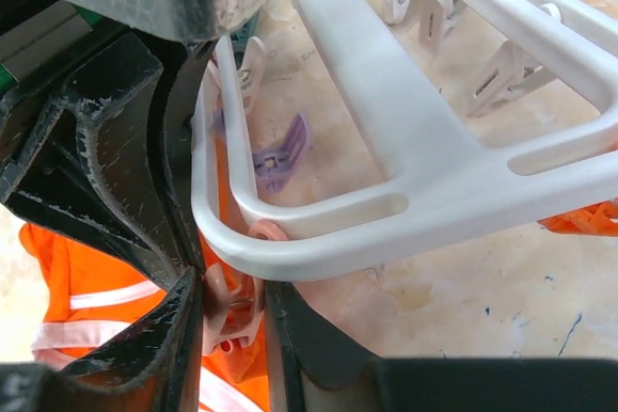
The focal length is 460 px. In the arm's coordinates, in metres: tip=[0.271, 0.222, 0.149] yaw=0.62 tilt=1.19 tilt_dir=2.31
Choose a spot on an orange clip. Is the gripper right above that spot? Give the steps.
Orange clip: at (595, 219)
Going straight down, the gripper lands at: (239, 278)
Offset right in the picture ~ 0.108 m
Offset up in the picture ~ 0.015 m
Picture right, in the arm's axes = (cos(yaw), sin(yaw)) = (cos(0.62), sin(0.62)) = (0.814, 0.581)
Picture up, in the arm's axes = (-sin(yaw), cos(yaw)) = (-0.581, 0.814)
Move = offset right * picture right + offset up * picture up = 0.108 * (0.814, 0.581) + 0.015 * (-0.581, 0.814) = (0.079, 0.075) m
Goal = tip + move = (0.271, 0.222) + (0.079, 0.075) = (0.350, 0.297) m
Length of the move = sqrt(0.079**2 + 0.075**2) = 0.109 m
Lined up (within 0.02 m)? 0.109 >= 0.02, so no
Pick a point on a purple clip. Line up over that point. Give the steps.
Purple clip: at (278, 160)
Going straight down, the gripper lands at: (239, 278)
Offset right in the picture ~ -0.014 m (measured in the arm's xy plane; from this camera angle, the point appears right of the landing spot)
Offset up in the picture ~ 0.099 m
Picture right, in the arm's axes = (cos(yaw), sin(yaw)) = (cos(0.62), sin(0.62)) = (0.814, 0.581)
Picture up, in the arm's axes = (-sin(yaw), cos(yaw)) = (-0.581, 0.814)
Move = offset right * picture right + offset up * picture up = -0.014 * (0.814, 0.581) + 0.099 * (-0.581, 0.814) = (-0.069, 0.072) m
Goal = tip + move = (0.271, 0.222) + (-0.069, 0.072) = (0.202, 0.294) m
Length of the move = sqrt((-0.069)**2 + 0.072**2) = 0.100 m
Already lined up (within 0.02 m)? 0.100 >= 0.02, so no
